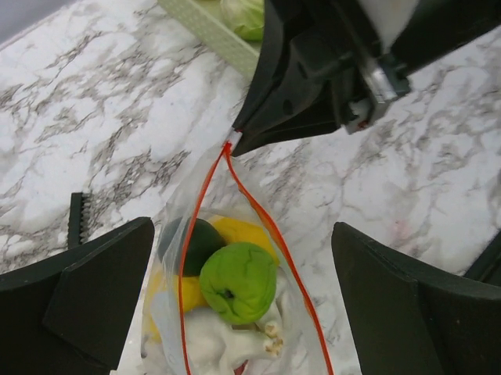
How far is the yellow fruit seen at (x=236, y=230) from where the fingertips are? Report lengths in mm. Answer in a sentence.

The yellow fruit seen at (x=236, y=230) is located 178mm from the end effector's fingertips.

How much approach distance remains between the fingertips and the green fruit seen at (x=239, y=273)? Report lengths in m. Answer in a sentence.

In the pointing direction, the distance still to close between the jaws and the green fruit seen at (x=239, y=273) is 0.026m.

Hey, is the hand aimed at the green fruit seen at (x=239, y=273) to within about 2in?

nope

